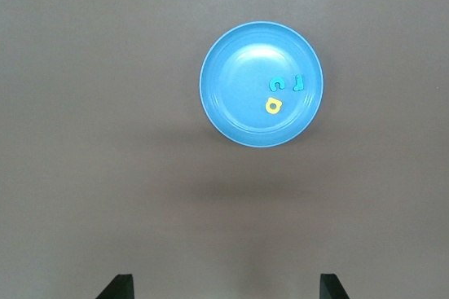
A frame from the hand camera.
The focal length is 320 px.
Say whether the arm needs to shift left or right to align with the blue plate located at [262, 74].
right

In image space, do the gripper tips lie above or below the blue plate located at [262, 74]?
below

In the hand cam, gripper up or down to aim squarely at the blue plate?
up

